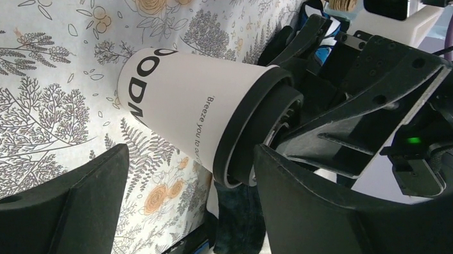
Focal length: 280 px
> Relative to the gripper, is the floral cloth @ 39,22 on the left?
Yes.
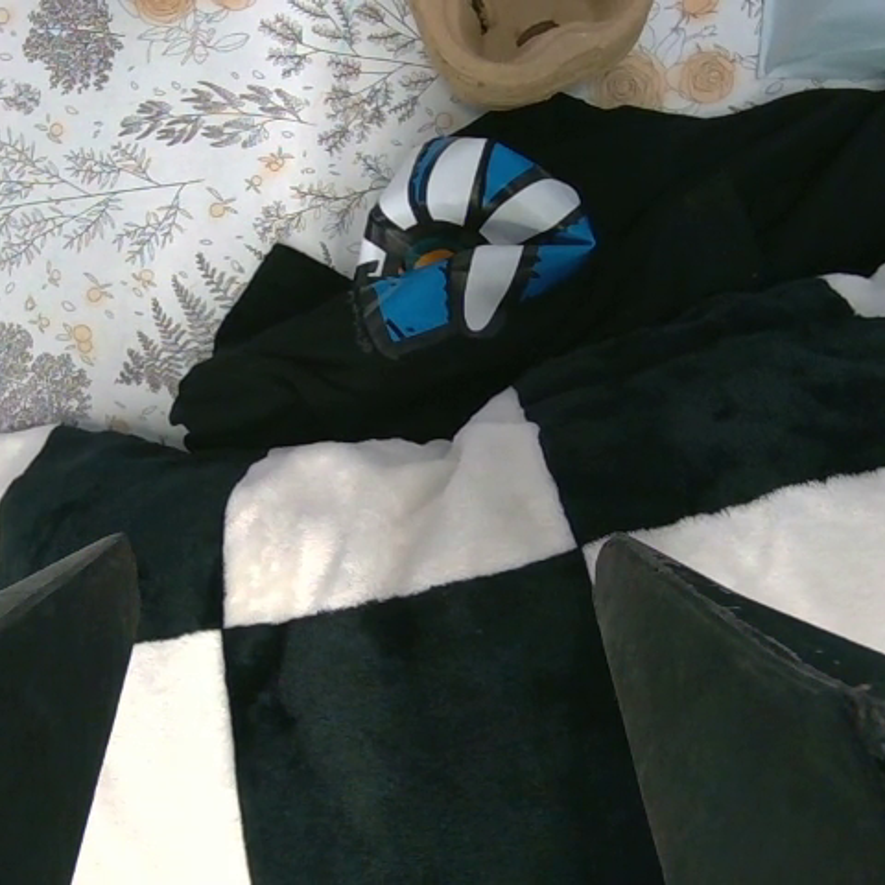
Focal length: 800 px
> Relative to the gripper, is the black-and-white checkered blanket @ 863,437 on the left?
No.
